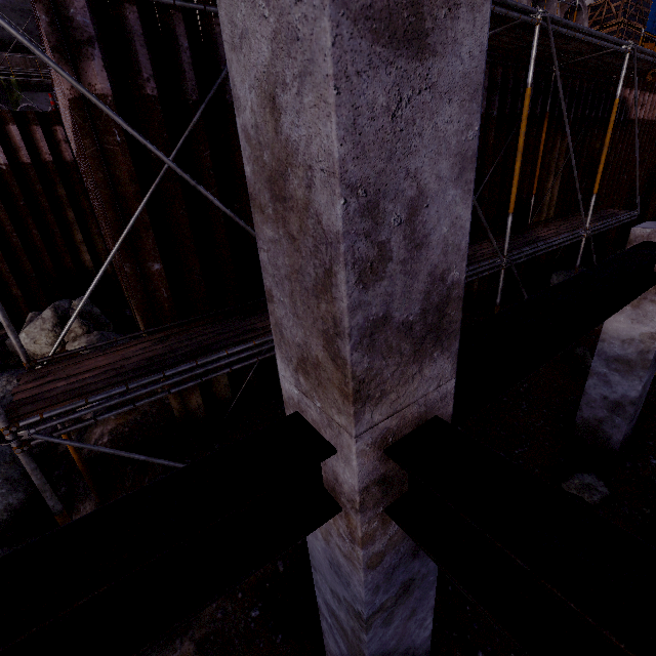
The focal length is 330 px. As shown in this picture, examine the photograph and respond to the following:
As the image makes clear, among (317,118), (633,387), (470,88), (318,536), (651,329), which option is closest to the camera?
(317,118)

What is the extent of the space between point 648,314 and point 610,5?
1467 cm

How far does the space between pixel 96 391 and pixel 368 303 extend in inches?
143

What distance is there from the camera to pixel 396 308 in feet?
3.70

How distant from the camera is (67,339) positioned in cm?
782

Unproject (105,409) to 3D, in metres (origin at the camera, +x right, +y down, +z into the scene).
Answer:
(-4.07, 1.49, 5.99)

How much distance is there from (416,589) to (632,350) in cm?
461

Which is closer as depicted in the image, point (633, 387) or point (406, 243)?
point (406, 243)

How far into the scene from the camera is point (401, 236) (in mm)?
1041

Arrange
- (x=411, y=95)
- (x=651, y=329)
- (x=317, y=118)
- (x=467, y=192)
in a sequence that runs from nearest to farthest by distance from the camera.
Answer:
1. (x=317, y=118)
2. (x=411, y=95)
3. (x=467, y=192)
4. (x=651, y=329)

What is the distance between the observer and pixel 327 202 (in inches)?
35.9

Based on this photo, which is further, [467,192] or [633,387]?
[633,387]

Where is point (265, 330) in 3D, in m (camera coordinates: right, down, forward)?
(-0.84, 0.03, 4.45)

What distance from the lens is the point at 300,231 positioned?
3.53 ft

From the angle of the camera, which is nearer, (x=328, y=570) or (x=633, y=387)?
(x=328, y=570)

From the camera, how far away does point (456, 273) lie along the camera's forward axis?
50.0 inches

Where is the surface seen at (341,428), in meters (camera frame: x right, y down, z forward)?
(0.05, 0.39, 1.27)

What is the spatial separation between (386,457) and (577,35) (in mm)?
8601

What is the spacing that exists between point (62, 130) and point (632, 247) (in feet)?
43.7

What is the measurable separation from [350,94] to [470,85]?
49 cm

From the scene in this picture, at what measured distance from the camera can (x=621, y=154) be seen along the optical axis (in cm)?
1268

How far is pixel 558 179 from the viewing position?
1044 cm

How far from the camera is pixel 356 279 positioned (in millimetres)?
987
